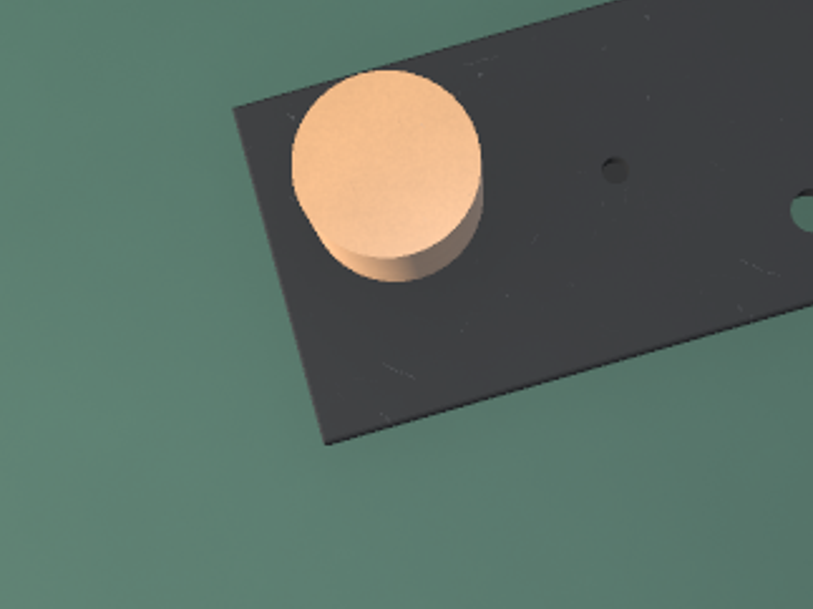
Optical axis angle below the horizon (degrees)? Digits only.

84

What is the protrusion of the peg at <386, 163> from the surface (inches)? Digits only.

1.4

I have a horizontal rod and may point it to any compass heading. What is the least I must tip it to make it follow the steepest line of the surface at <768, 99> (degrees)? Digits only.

0

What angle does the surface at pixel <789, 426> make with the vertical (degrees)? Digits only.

90

